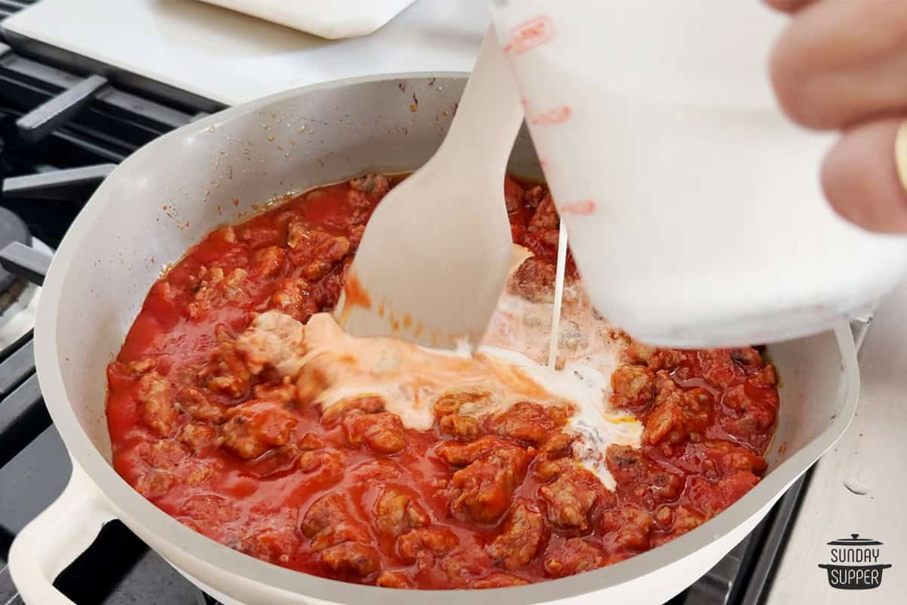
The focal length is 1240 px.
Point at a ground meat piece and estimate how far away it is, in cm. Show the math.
Location: (471, 450)
Edge pixels: (439, 455), (512, 442)
Span in the image = sqrt((512 - 439)**2 + (455 - 442)**2) = 74 px
True span ~ 2.6 cm
Distance = focal length * true span / span in the image = 1240 * 2.6 / 74 = 43.6 cm
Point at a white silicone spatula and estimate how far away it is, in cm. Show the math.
Location: (443, 227)
Edge pixels: (399, 336), (505, 58)
Span in the image = sqrt((505 - 399)**2 + (336 - 58)**2) = 298 px
True span ~ 11.3 cm
Distance = focal length * true span / span in the image = 1240 * 11.3 / 298 = 47.0 cm
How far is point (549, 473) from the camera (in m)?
0.432
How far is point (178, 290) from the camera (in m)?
0.508
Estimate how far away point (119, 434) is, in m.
0.448
